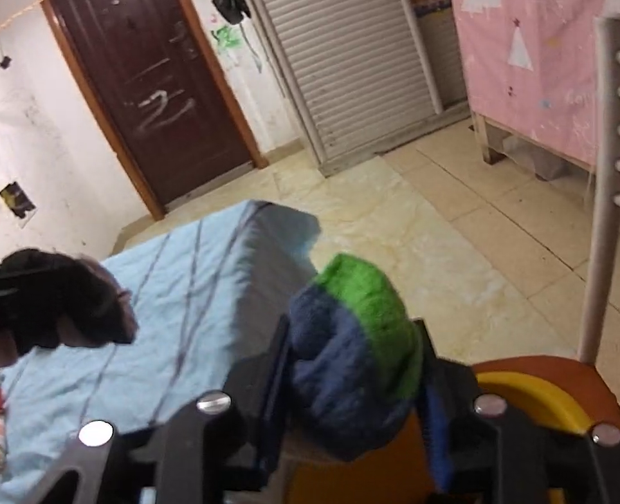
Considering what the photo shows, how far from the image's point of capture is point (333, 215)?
1829mm

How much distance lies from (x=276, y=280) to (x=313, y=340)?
25.0 centimetres

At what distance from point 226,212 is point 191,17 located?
7.426 feet

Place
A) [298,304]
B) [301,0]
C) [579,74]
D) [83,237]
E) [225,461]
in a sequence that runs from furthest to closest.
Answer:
[83,237] > [301,0] > [579,74] > [298,304] > [225,461]

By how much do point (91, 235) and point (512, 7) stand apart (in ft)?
8.295

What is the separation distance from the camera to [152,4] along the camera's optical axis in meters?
2.006

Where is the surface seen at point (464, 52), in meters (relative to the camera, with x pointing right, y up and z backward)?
(0.605, 0.804, -1.362)

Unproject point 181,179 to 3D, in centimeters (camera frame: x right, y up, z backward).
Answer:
(-90.4, 49.4, -264.4)

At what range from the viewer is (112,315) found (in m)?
0.134

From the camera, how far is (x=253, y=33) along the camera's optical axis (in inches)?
85.60

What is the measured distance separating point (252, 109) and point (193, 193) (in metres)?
0.718

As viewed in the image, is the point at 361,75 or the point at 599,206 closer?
the point at 599,206

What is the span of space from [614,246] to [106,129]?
2710 millimetres

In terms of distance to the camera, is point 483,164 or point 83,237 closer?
point 483,164

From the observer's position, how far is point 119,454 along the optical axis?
6.9 centimetres

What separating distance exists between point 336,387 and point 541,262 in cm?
125.3

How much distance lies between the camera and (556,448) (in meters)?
0.061

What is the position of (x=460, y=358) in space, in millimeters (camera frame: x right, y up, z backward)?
(404, -292, -994)

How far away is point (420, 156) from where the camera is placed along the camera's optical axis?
1.927 metres

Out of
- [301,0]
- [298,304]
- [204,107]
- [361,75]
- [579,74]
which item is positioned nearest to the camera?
[298,304]

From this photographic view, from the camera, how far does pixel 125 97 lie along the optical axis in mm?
2277

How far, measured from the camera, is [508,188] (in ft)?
4.762
